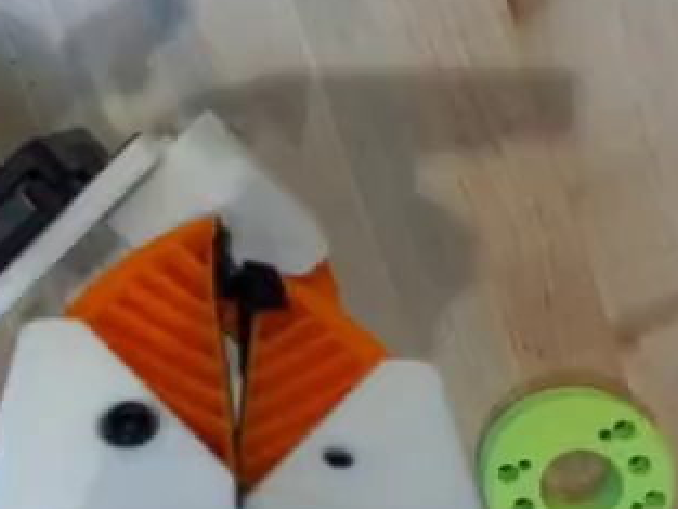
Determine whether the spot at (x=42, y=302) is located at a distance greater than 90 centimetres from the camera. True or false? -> False
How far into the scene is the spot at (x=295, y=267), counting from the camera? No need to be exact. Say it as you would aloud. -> Twenty-two centimetres
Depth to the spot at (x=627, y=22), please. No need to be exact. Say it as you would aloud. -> Thirty-eight centimetres
